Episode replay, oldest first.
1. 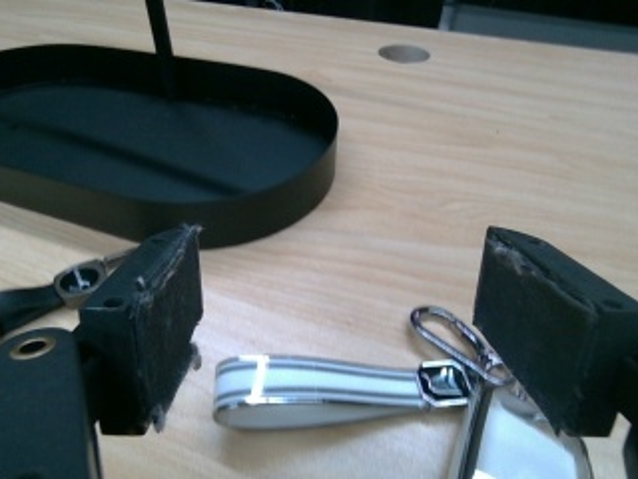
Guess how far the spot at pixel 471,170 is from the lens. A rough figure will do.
~27 cm
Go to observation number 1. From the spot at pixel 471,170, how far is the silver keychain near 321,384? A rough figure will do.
~18 cm
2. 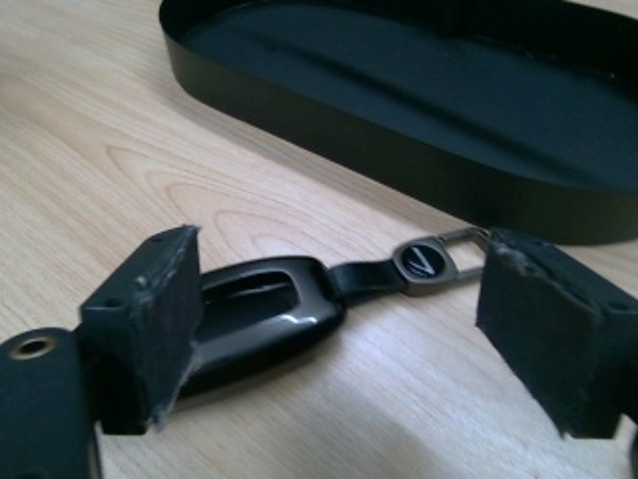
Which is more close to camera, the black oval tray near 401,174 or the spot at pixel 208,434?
the spot at pixel 208,434
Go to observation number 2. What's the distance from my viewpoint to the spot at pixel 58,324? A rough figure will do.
~15 cm
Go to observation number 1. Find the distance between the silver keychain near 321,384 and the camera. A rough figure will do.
~14 cm
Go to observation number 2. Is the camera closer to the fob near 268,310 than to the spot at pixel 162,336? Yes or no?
no
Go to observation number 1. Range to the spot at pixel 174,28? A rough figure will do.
~47 cm
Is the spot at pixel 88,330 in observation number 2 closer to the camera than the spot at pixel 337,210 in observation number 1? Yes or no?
yes
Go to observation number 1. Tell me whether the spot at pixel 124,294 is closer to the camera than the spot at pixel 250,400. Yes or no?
yes
